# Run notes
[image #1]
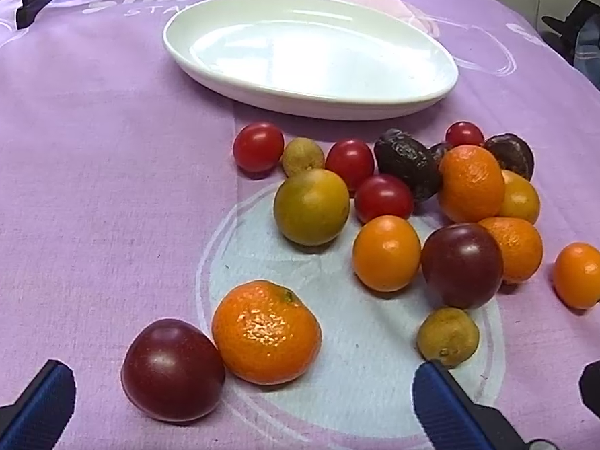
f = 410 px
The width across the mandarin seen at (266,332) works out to 1.5 inches.
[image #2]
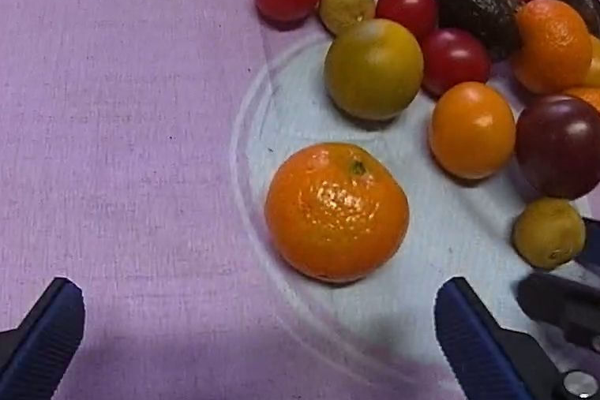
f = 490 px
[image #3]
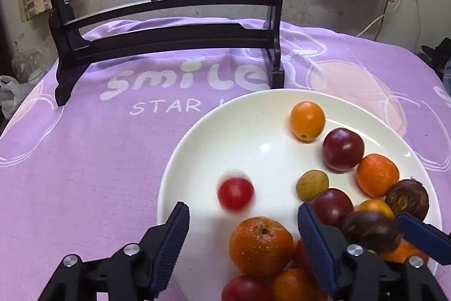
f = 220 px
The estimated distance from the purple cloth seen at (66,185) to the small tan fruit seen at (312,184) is 9.5 inches.
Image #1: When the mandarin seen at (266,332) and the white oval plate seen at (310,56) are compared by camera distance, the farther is the white oval plate.
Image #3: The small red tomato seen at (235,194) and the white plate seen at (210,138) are 2.4 inches apart.
